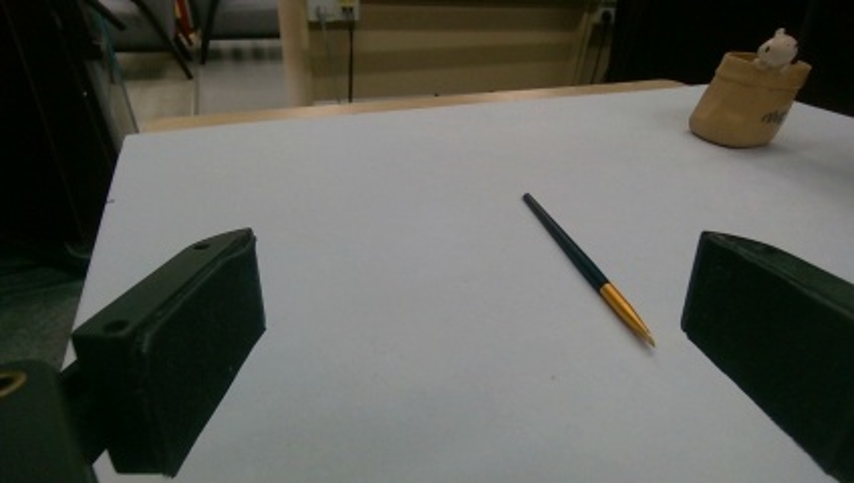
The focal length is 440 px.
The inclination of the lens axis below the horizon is 35 deg.
